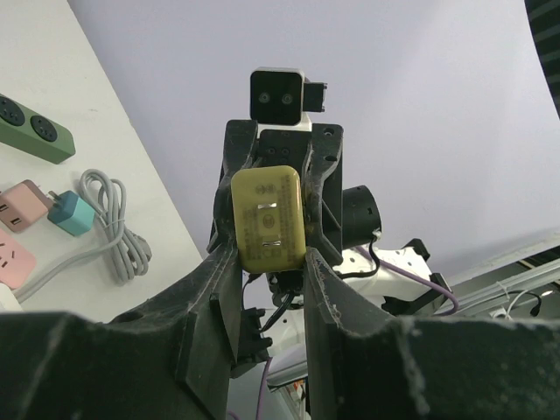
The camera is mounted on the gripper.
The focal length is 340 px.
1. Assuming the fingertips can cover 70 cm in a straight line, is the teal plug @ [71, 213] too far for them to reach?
Nope
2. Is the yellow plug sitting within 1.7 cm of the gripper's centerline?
Nope
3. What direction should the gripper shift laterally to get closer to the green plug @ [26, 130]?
Left
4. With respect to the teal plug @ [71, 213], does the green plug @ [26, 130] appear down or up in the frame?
Up
